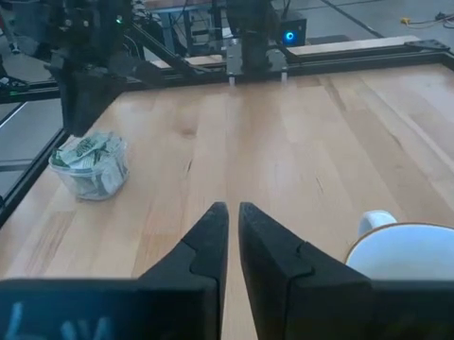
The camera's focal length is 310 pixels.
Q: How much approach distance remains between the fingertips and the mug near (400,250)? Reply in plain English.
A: Along the gripper's pointing direction, the mug near (400,250) lies ahead of the fingertips by 4.2 centimetres.
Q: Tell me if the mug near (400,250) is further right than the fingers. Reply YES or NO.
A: YES
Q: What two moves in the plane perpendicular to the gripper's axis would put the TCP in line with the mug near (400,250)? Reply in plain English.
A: The in-plane displacement from the gripper axis to the mug near (400,250) amounts to 9.5 centimetres right and 4.3 centimetres down.
